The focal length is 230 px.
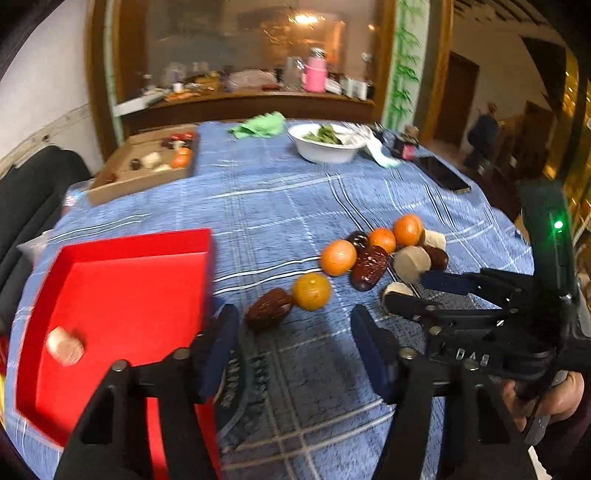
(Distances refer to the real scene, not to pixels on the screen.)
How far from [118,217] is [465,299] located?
49.2cm

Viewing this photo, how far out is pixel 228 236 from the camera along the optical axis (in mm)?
259

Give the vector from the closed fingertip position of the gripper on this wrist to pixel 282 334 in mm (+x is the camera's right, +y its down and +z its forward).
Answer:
(-10, 36, 50)

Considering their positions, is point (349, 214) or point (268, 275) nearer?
point (268, 275)

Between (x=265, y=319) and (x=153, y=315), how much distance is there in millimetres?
111

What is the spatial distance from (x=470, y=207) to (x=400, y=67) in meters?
0.827

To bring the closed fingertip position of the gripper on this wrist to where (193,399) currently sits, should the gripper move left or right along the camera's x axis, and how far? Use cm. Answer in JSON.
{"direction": "left", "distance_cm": 3.4}

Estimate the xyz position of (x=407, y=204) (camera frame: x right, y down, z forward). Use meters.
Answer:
(0.181, -0.072, 0.329)

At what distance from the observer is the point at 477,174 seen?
7.234 ft

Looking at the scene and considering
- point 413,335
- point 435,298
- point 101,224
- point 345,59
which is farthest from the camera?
point 345,59

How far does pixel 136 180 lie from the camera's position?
29.3 centimetres

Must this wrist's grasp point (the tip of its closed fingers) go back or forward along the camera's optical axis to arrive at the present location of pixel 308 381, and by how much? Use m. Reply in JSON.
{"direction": "forward", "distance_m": 0.021}

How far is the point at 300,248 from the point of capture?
25.1 centimetres

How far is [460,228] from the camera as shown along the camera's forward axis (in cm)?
29.7

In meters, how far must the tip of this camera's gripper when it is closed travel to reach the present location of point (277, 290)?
0.061

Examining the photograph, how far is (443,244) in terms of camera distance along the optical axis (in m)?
0.240

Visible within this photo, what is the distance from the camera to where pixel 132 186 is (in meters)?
0.297

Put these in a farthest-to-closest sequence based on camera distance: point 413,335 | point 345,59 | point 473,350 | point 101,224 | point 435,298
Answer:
point 345,59
point 101,224
point 435,298
point 413,335
point 473,350

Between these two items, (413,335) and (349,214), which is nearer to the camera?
(413,335)

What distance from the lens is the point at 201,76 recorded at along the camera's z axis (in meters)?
0.800

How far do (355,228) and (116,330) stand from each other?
11.74 inches

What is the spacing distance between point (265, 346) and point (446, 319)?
137mm

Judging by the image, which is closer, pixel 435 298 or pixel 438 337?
pixel 438 337

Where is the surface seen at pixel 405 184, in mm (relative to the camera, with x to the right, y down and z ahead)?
(180, -106, 328)

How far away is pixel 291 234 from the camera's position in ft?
0.874

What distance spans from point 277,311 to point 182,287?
0.102m

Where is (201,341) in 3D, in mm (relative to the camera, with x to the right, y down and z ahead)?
(-38, 37, 81)
